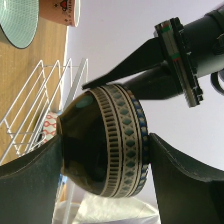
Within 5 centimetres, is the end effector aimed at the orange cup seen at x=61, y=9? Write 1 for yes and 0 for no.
0
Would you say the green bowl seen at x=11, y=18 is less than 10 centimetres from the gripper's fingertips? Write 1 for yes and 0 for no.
0
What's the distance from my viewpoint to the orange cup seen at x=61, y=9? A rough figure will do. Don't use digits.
thirty-five centimetres
